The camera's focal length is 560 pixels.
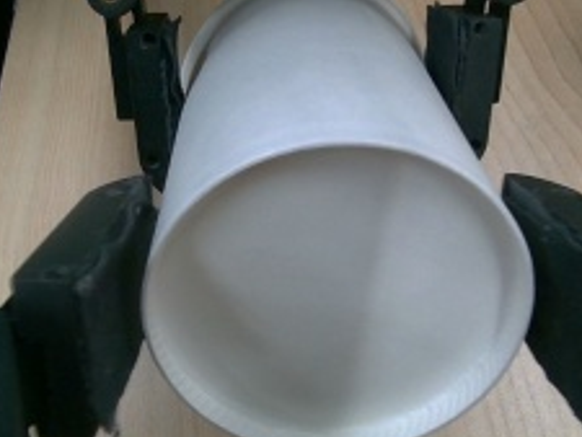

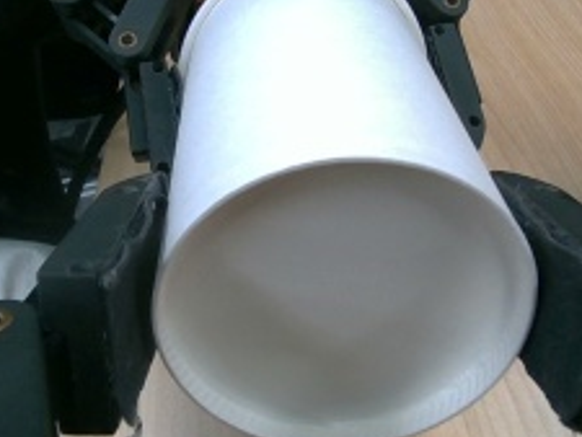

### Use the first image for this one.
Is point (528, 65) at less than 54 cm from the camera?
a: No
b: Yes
b

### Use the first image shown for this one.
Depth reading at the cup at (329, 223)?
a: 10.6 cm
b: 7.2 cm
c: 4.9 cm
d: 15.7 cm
b

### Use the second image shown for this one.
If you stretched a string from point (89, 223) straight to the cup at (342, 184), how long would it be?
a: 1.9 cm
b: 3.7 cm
b

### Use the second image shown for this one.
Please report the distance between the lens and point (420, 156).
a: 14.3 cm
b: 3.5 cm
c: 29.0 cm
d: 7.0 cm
d

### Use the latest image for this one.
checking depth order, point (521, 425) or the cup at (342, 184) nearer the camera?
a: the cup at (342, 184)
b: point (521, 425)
a

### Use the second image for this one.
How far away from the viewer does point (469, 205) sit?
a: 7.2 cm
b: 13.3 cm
a

